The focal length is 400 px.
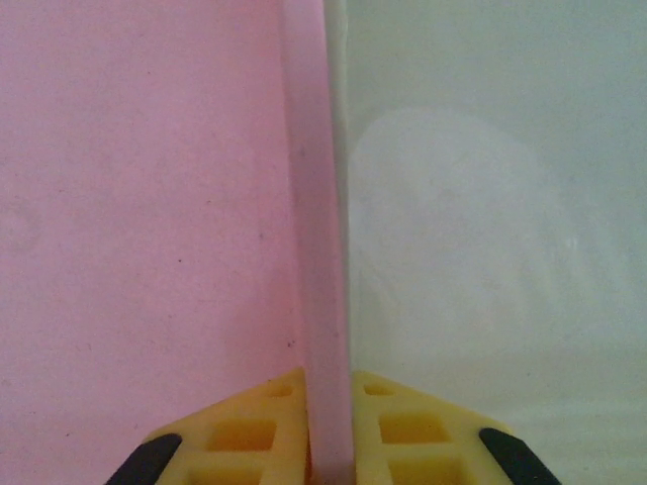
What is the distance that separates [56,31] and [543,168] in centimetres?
18.0

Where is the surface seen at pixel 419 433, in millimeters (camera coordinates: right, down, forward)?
(18, 36, 74)

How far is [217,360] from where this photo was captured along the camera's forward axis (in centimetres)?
14.6

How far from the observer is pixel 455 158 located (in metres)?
0.15

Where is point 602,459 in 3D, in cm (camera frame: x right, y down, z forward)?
(12.1, 9.4, 17.1)

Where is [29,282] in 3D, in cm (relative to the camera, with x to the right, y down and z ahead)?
(-10.3, 1.4, 13.8)

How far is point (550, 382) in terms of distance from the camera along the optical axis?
164 millimetres

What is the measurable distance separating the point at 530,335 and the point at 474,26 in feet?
0.40

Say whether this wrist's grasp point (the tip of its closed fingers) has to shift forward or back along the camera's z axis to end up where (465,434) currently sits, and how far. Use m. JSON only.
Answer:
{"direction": "back", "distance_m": 0.029}

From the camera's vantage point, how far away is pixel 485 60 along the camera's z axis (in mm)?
147

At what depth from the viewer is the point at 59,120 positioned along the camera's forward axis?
133 millimetres

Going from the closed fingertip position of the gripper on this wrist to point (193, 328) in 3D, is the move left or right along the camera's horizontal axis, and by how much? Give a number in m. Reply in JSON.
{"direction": "left", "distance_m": 0.049}

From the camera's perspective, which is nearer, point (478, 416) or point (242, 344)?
point (478, 416)

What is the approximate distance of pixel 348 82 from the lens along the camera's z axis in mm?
142

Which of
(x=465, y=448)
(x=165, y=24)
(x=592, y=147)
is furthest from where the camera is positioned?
(x=592, y=147)

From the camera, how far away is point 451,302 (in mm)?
155

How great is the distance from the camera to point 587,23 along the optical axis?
149 mm

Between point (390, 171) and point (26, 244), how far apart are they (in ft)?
0.43

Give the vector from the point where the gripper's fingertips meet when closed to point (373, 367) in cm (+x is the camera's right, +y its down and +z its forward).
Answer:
(1.8, 1.4, 6.1)

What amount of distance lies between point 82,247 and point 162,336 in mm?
42

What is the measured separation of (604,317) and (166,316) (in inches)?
6.83

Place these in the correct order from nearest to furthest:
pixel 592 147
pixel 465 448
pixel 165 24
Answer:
pixel 465 448 → pixel 165 24 → pixel 592 147

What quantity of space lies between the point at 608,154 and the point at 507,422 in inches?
4.56

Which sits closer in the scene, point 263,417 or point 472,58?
point 263,417

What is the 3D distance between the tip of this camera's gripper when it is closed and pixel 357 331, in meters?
0.06

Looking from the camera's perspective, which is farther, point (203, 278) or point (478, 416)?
point (203, 278)

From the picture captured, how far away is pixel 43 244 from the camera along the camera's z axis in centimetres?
13.7
